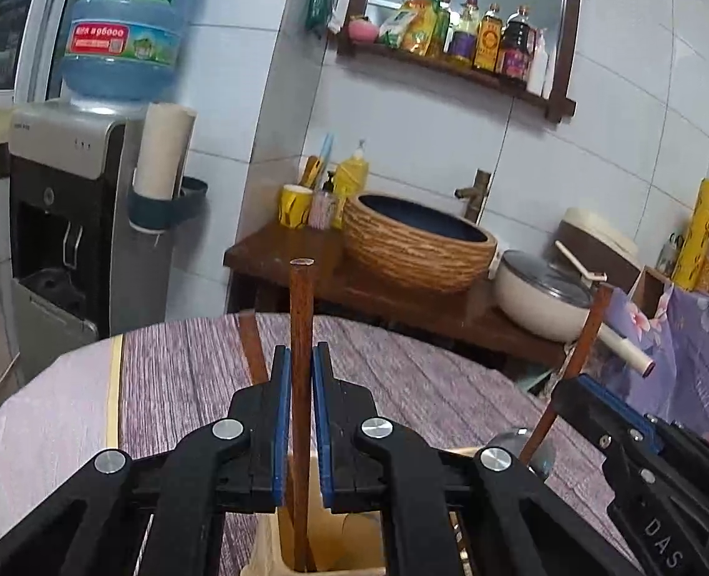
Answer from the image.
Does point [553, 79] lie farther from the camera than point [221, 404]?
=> Yes.
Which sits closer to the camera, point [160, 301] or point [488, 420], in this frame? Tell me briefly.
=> Going with point [488, 420].
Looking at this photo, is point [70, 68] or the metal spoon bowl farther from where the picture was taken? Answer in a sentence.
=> That's point [70, 68].
